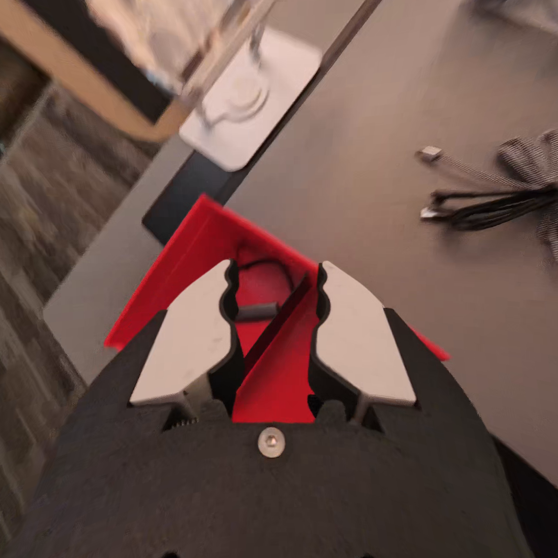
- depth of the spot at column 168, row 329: 3.3 inches.
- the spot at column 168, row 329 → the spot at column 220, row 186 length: 13.6 inches.
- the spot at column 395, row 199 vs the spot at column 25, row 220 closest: The spot at column 395, row 199.
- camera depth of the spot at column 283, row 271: 13.0 inches.
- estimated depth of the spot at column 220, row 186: 15.0 inches.
